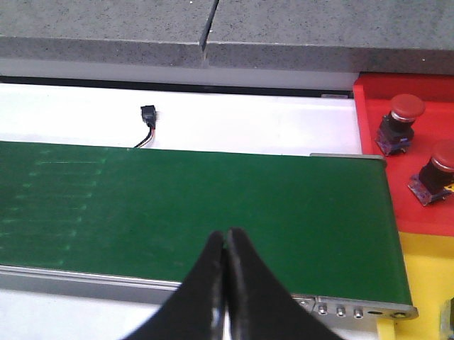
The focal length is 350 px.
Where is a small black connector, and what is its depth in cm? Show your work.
Position in the image: (149, 111)
Edge pixels: (148, 105), (150, 128)
Apparent size = sqrt((150 - 148)^2 + (128 - 105)^2) = 23 px
Actual size ≈ 3.6 cm
Depth = focal length * actual size / apparent size = 350 * 3.6 / 23 = 54.8 cm
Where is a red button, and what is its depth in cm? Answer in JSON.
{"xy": [407, 106], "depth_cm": 40.0}
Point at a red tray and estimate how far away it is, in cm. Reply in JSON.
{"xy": [374, 90], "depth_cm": 50.7}
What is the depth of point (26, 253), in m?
0.330
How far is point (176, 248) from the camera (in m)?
0.324
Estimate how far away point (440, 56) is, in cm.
44.3
